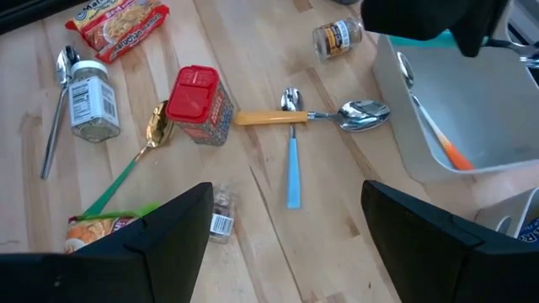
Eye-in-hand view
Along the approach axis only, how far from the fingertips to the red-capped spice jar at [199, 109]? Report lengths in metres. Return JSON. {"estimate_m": 0.187}
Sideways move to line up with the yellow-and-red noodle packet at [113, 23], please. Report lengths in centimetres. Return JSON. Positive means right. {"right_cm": -24.4}
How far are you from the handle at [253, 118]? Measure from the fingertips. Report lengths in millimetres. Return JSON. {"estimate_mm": 254}
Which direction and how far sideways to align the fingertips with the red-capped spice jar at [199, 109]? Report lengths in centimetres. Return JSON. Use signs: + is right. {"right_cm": -8.3}
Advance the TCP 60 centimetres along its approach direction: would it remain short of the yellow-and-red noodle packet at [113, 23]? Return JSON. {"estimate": false}
